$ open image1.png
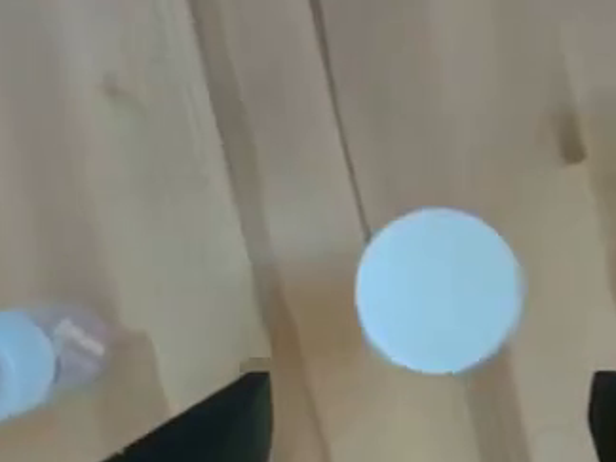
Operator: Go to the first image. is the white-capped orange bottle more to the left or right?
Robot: right
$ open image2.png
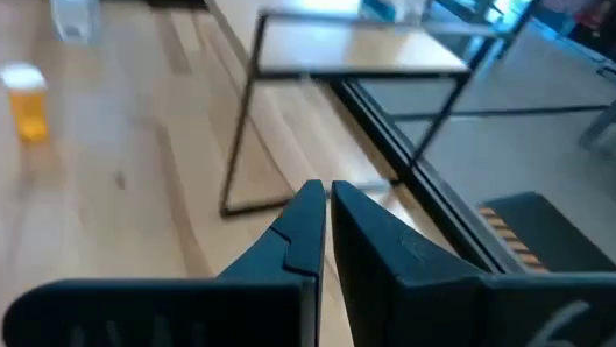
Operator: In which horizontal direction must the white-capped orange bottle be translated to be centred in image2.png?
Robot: right
